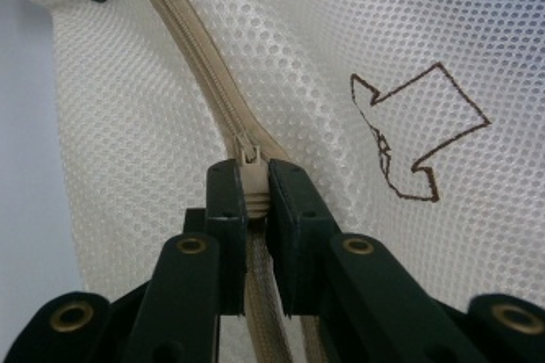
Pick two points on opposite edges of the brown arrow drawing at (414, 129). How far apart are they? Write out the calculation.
Physical size ≈ 4.6 cm
Edges: (376, 145), (477, 105)
Apparent size = sqrt((477 - 376)^2 + (145 - 105)^2) = 109 px
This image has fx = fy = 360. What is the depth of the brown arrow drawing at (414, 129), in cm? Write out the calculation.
Distance from the camera = focal length * physical size / apparent size = 360 * 4.6 / 109 = 15.2 cm
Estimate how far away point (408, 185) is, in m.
0.15
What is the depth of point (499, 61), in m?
0.15
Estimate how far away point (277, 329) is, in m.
0.09
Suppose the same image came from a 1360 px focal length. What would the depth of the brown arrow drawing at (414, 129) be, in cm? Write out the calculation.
Distance from the camera = focal length * physical size / apparent size = 1360 * 4.6 / 109 = 57.4 cm
